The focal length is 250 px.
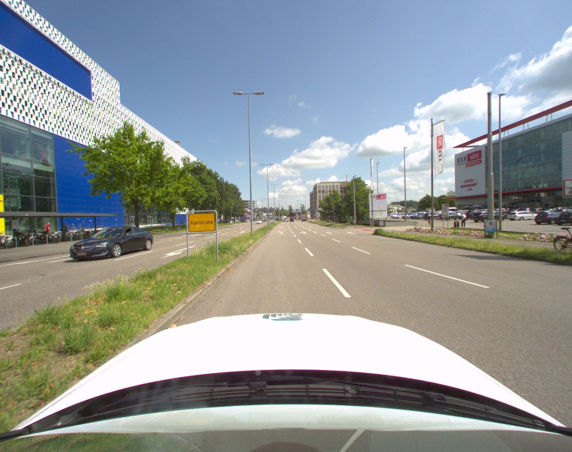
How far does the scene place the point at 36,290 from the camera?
5293 millimetres

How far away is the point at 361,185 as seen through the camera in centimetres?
5186

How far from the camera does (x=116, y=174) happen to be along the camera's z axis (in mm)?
28886

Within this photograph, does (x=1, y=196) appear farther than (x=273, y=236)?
Yes

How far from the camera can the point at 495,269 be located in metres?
7.57

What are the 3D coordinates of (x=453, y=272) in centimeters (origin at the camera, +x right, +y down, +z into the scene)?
(471, 128, 709)

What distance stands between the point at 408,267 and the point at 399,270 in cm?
91

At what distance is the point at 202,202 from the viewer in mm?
50165

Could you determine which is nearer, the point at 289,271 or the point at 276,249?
the point at 289,271

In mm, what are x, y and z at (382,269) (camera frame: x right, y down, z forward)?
(2840, 1267, 7397)

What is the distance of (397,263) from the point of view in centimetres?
866

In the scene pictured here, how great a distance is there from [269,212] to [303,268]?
40.8 metres

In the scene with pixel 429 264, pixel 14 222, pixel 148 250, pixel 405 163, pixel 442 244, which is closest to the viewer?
pixel 429 264

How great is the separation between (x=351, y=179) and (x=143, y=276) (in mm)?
51490

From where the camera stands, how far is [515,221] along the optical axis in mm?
37245

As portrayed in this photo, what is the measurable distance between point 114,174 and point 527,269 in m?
36.3

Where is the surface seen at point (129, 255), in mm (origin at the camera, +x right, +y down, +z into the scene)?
(-7304, 1354, 11293)

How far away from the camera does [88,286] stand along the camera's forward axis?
526 cm

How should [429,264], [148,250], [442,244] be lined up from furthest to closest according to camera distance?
1. [442,244]
2. [148,250]
3. [429,264]

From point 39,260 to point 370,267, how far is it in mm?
15396

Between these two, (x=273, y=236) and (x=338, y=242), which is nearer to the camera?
(x=338, y=242)

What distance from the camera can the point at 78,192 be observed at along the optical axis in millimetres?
41658

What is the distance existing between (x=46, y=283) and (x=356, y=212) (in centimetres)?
4984
